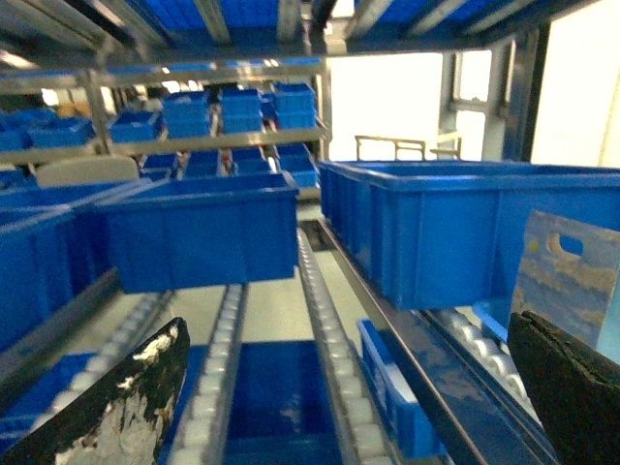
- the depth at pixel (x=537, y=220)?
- 41.7 cm
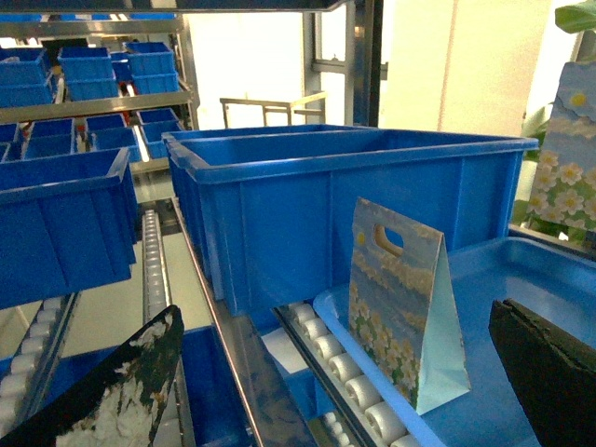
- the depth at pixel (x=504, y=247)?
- 55.3 cm
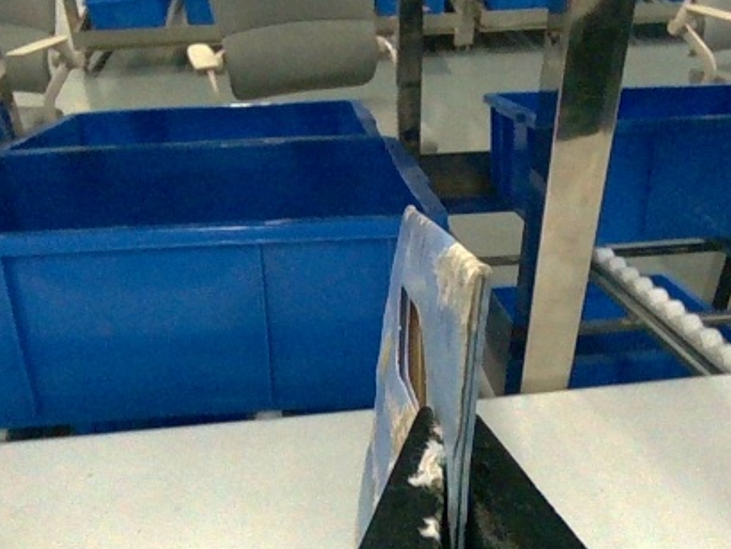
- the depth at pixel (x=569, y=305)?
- 52.6 cm
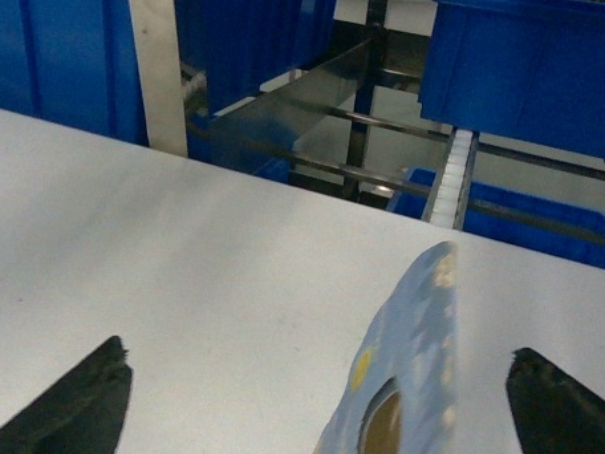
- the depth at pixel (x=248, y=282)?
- 35.7 cm
